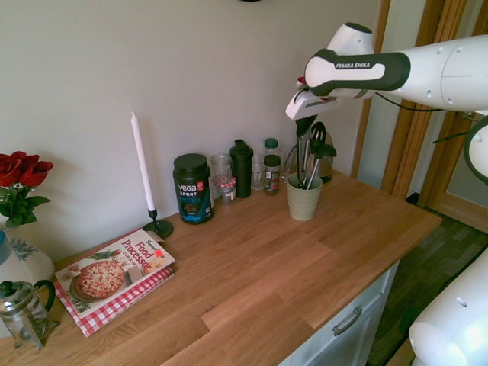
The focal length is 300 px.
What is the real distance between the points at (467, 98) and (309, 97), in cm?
39.5
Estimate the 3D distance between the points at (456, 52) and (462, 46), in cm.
1.1
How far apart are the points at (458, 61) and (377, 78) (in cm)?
12.3
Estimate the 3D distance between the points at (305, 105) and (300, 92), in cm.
4.3
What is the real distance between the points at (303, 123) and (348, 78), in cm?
32.4
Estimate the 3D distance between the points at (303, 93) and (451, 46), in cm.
36.1
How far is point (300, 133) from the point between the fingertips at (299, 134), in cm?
1.9
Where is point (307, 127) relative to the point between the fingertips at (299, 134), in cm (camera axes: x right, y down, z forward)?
2.1, -1.7, -2.8
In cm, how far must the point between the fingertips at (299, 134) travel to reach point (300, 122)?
5.3
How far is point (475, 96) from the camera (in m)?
0.43
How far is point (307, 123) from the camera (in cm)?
90.9
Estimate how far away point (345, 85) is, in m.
0.59
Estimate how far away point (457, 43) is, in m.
0.46
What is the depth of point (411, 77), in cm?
49.8
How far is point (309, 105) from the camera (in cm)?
82.7
